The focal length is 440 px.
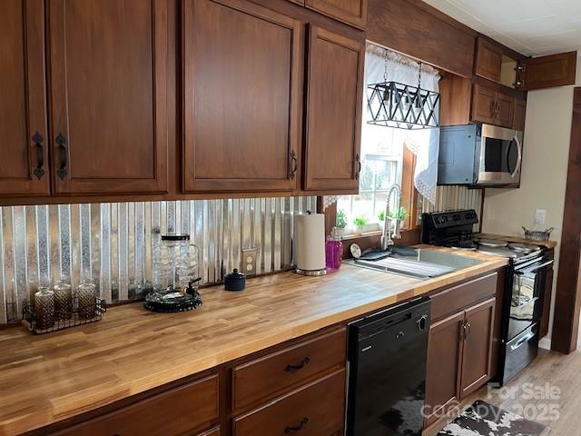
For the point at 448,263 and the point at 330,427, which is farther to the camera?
the point at 448,263

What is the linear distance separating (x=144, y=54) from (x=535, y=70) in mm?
3370

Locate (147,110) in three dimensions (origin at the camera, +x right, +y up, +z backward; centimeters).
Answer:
(-46, 34, -141)

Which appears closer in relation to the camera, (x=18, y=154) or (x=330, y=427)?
(x=18, y=154)

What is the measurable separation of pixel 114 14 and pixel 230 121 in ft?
1.67

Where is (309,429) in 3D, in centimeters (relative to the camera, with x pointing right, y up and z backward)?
(7, -79, -164)

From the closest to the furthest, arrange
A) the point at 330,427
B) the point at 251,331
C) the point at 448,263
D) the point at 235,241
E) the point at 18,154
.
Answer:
the point at 18,154 → the point at 251,331 → the point at 330,427 → the point at 235,241 → the point at 448,263

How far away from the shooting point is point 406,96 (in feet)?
8.89

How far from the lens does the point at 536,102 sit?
12.2ft

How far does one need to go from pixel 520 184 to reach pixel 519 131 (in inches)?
18.6

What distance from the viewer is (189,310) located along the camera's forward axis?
1.66m

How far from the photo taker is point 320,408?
5.50 feet

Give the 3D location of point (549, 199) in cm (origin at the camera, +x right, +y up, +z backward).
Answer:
(217, 16, -369)

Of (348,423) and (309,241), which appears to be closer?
(348,423)

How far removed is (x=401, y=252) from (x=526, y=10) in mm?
1631

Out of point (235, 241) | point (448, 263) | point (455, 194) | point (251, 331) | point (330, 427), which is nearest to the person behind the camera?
point (251, 331)

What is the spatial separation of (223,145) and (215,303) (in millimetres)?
625

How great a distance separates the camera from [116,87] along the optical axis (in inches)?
52.4

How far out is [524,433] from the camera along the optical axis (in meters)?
2.54

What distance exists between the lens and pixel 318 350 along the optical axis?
5.38ft

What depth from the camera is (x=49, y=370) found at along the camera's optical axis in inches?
45.5

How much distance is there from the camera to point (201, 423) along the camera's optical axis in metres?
1.30

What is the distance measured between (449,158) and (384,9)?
52.1 inches
